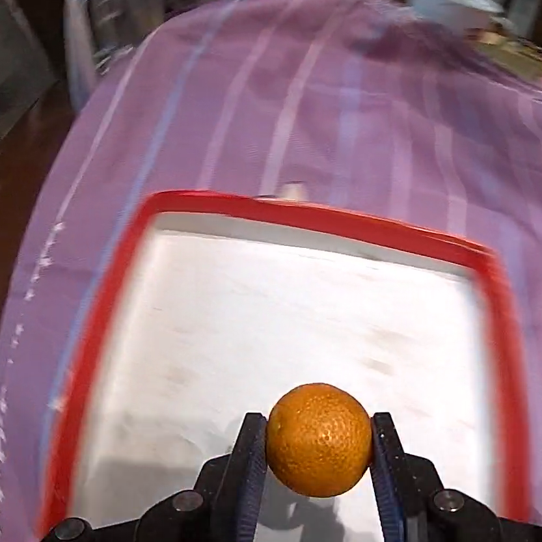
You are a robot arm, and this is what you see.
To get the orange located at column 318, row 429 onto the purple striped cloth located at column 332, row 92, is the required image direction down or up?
up

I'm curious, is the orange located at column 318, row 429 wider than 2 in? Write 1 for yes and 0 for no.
0

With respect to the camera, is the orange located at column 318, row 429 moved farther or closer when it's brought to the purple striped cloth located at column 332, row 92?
farther

